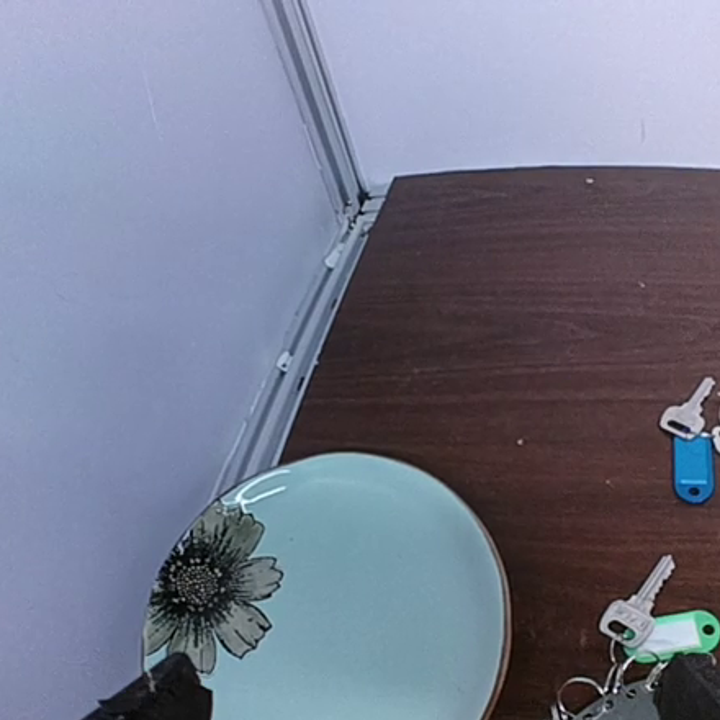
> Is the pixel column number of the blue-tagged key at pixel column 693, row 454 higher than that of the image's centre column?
yes
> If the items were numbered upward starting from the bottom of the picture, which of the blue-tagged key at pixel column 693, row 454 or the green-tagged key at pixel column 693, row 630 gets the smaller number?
the green-tagged key
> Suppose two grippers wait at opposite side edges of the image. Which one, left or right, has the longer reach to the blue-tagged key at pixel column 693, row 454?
left
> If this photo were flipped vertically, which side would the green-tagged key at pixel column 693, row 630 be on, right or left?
right
